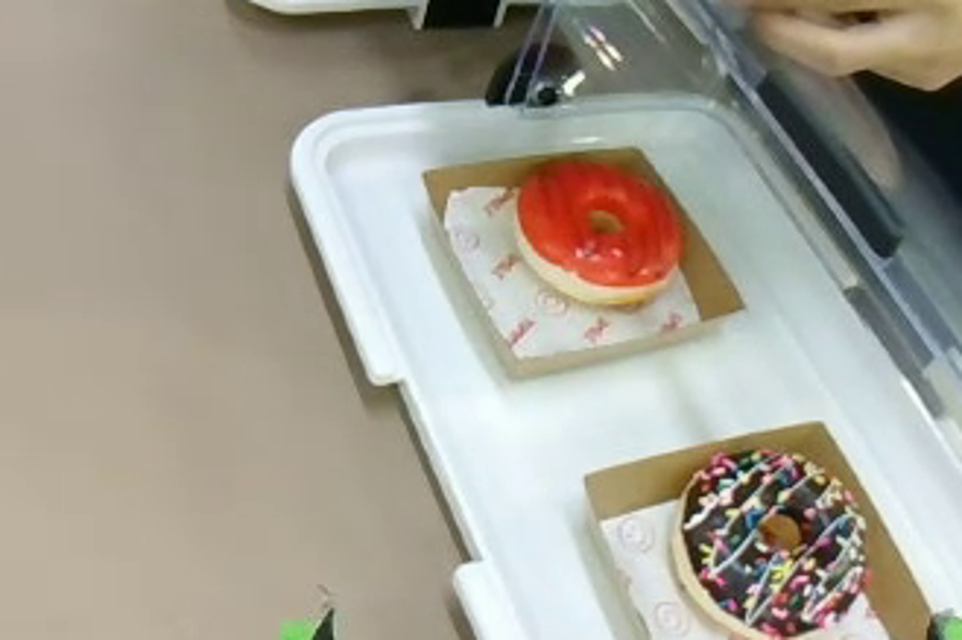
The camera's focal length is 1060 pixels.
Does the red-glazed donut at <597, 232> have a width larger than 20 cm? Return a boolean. False
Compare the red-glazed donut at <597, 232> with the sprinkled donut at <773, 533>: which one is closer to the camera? The sprinkled donut
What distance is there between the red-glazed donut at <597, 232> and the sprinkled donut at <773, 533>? 19.3 cm
